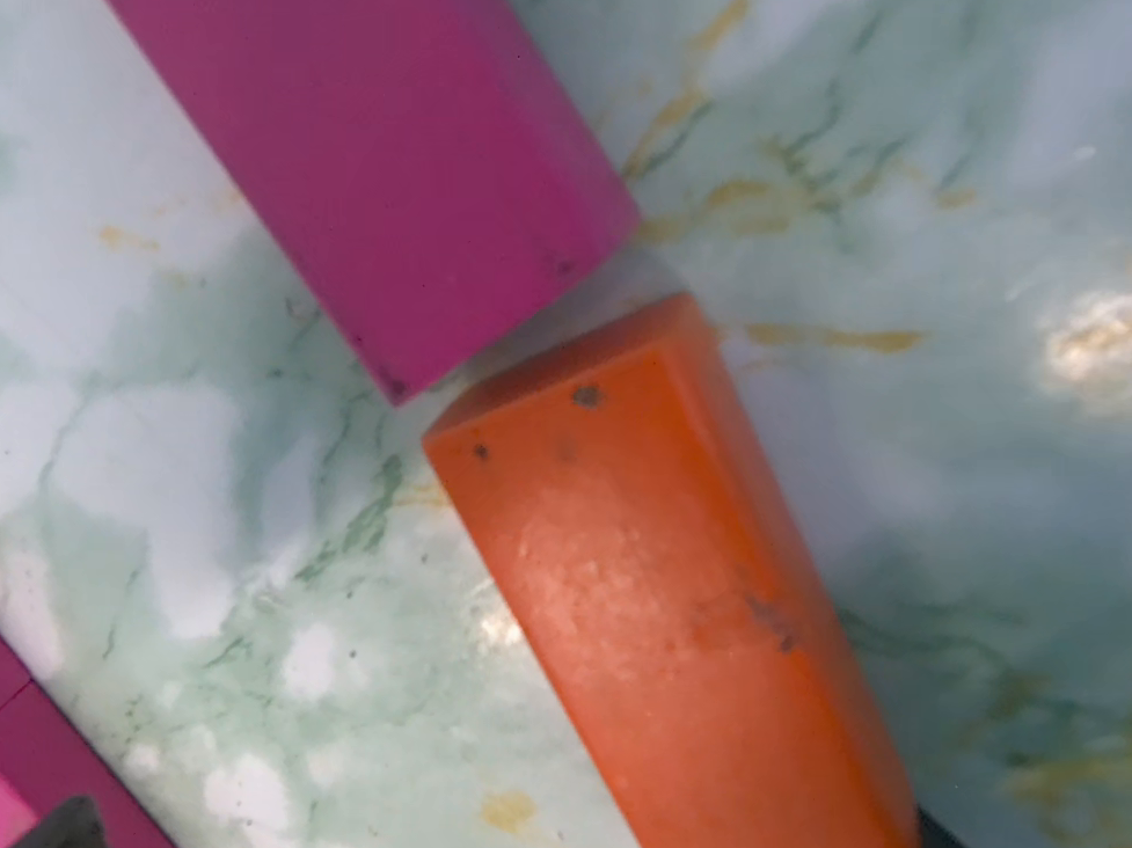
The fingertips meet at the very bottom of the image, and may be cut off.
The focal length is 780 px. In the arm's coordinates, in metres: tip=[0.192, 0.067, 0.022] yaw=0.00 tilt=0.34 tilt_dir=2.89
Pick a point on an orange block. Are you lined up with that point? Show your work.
Orange block: pixel (671, 607)
Where the gripper would land: (508, 731)
Gap right in the picture ≈ 0.021 m
Gap up in the picture ≈ 0.038 m
Picture right, in the arm's axes = (cos(yaw), sin(yaw)) = (cos(0.00), sin(0.00)) = (1.000, 0.000)
Picture up, in the arm's axes = (-sin(yaw), cos(yaw)) = (0.000, 1.000)
Move = gap right × picture right + gap up × picture up = 0.021 × (1.000, 0.000) + 0.038 × (0.000, 1.000) = (0.021, 0.038) m
New position = tip + move = (0.192, 0.067) + (0.021, 0.038) = (0.213, 0.105) m
Length of the move = √(0.021² + 0.038²) = 0.043 m
Lined up (within 0.02 m)? 0.043 ≥ 0.02, so no
